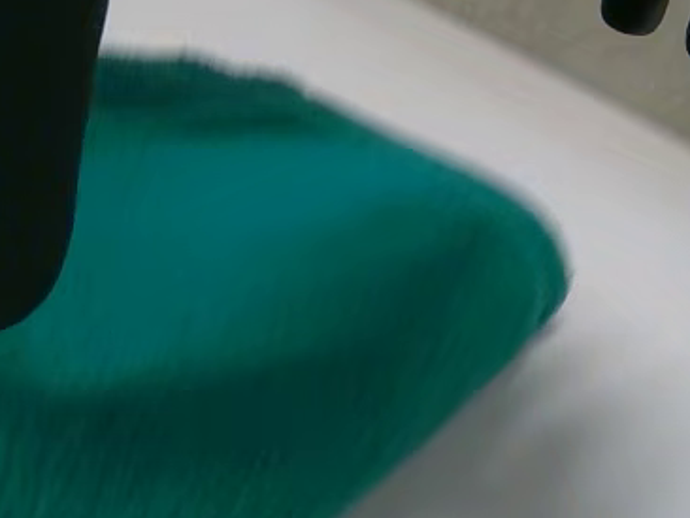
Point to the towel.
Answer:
[187,411]

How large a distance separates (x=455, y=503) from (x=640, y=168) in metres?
0.374

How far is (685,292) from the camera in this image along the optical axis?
0.368m

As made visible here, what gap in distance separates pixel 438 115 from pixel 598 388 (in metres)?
0.275

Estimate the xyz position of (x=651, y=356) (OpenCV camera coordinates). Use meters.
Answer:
(0.130, 0.042, 0.307)

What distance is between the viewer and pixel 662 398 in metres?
0.284

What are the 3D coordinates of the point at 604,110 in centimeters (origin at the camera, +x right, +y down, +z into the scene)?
(22.1, -12.7, 61.3)

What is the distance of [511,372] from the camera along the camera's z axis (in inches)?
10.74

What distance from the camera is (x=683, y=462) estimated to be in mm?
257

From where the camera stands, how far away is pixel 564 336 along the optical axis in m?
0.305

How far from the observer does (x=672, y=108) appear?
0.598m

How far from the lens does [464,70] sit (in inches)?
23.96

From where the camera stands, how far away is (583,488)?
23.6cm

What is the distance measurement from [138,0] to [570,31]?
37.3 centimetres

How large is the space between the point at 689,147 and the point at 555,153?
157mm
